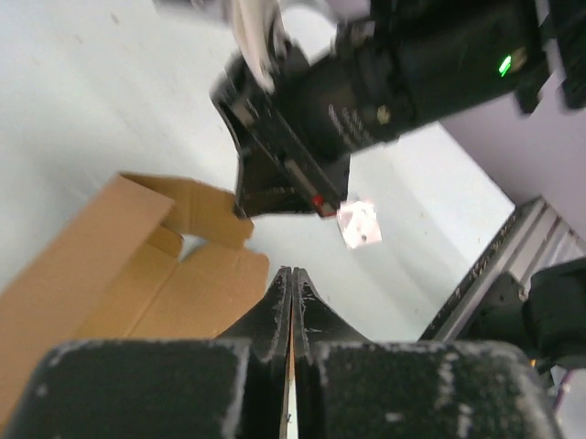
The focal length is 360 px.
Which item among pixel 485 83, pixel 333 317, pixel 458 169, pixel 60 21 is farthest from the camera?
pixel 458 169

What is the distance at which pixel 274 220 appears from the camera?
38.5 cm

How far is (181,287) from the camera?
31.6cm

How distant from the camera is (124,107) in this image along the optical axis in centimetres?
37.8

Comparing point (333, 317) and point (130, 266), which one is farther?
point (130, 266)

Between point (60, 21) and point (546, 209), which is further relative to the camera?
point (546, 209)

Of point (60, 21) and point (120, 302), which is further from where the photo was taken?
point (60, 21)

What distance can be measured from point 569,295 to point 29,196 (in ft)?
1.581

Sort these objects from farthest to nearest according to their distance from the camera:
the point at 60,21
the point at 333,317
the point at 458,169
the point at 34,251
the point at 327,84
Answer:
1. the point at 458,169
2. the point at 60,21
3. the point at 34,251
4. the point at 327,84
5. the point at 333,317

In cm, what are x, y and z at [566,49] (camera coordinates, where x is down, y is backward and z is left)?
(-6.0, -12.1, -9.3)

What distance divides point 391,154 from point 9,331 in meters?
0.456

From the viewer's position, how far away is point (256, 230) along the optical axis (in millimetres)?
372

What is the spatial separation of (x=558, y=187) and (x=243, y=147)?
0.589 m

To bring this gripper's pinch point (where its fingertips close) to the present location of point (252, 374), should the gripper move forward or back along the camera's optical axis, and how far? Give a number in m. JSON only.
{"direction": "back", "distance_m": 0.108}

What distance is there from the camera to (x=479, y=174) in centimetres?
56.4

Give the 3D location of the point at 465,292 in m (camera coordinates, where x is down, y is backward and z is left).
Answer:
(0.087, -0.444, -0.212)

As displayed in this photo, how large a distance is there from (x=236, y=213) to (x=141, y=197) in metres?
0.068

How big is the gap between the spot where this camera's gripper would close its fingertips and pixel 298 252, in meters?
0.230

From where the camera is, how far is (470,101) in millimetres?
158

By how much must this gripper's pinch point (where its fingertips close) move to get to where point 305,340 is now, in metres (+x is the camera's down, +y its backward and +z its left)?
(0.007, 0.076, -0.004)

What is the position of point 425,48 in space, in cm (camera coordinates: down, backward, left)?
(-7.3, -14.7, -5.4)

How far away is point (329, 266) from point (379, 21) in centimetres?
26.6

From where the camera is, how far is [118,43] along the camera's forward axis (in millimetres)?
414

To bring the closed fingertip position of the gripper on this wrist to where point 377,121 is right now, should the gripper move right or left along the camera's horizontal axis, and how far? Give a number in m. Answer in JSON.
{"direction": "right", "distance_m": 0.041}

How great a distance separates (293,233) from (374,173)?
0.524 feet

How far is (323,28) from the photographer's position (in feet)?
1.916

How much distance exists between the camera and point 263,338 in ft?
0.251
